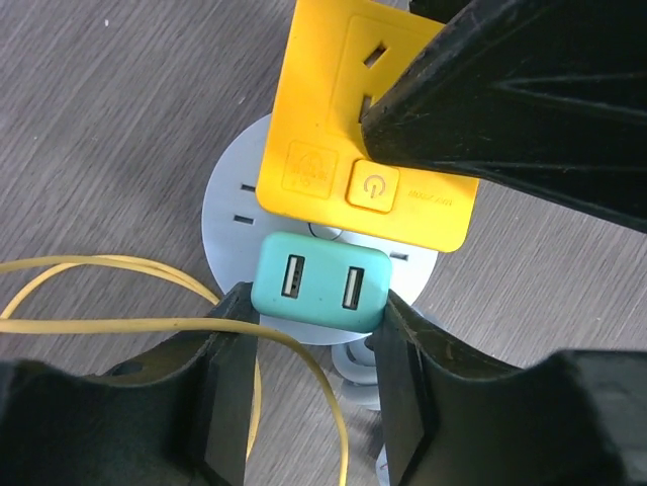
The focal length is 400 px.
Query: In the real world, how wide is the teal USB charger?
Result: I'd say 25 mm.
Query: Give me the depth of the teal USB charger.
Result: Its depth is about 118 mm.
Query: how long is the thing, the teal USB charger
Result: around 40 mm
